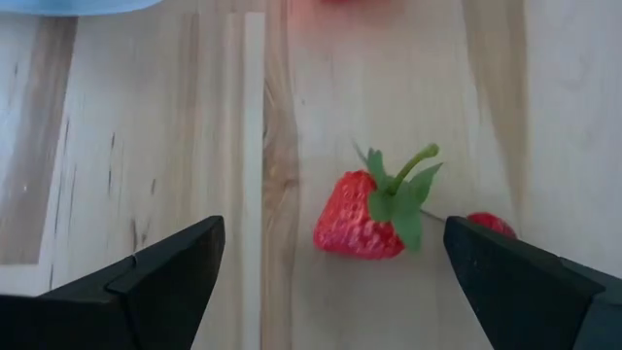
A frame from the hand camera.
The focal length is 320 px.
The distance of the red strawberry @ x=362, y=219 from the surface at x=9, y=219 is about 13.6 centimetres.
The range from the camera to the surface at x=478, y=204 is 12.4 centimetres.
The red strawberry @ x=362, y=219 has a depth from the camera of 9.6 centimetres.
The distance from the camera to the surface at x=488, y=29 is 14.1 centimetres.
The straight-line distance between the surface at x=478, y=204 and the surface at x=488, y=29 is 8.1 centimetres.
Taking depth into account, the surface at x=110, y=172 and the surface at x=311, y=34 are 10.3 centimetres apart.
